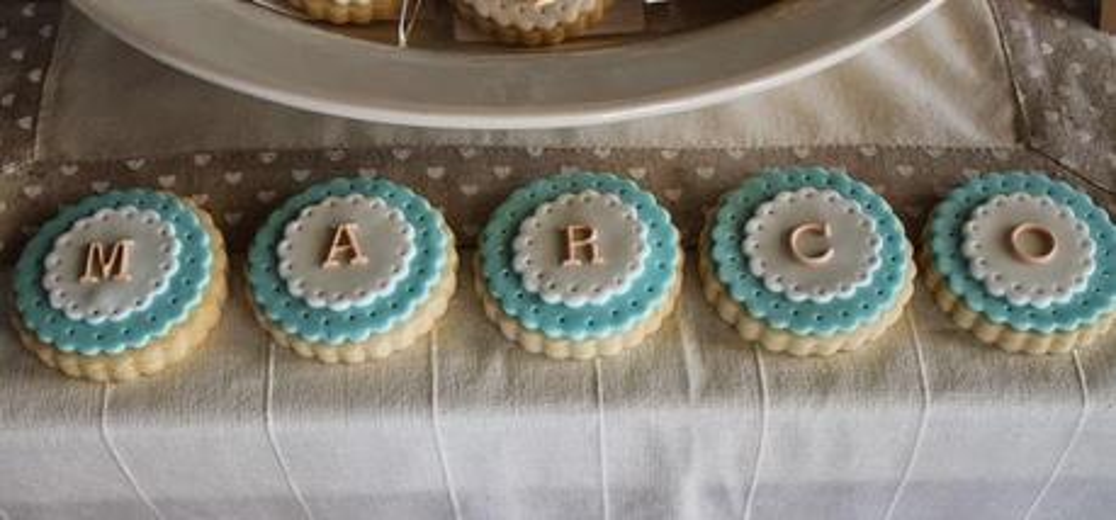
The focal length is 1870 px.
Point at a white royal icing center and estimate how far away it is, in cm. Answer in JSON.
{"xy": [346, 251], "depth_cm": 56.9}
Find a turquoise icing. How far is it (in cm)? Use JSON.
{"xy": [781, 302], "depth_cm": 55.9}
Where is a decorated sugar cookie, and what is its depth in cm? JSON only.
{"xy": [806, 261], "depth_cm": 56.5}
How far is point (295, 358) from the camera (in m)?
0.566
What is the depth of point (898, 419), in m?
0.562
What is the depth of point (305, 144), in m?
0.614
